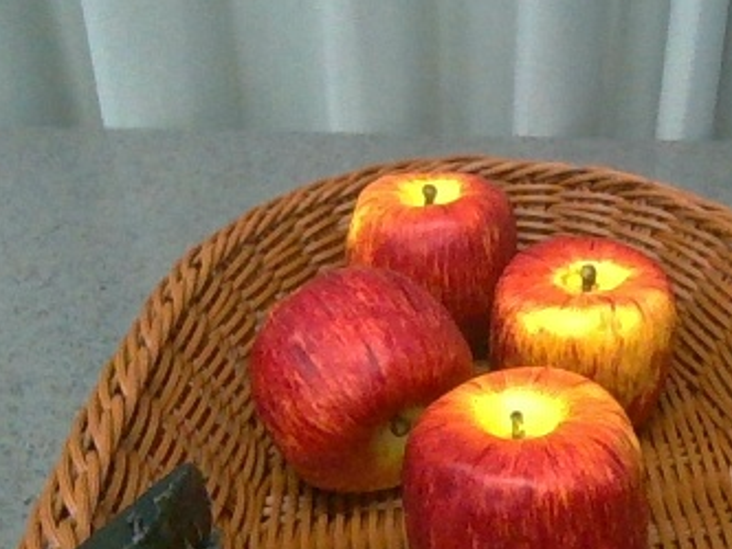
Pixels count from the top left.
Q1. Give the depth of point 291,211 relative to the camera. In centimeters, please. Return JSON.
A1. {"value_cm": 37.6}

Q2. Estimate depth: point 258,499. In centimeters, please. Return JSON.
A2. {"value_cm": 30.3}

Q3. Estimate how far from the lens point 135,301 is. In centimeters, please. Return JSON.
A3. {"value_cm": 44.7}

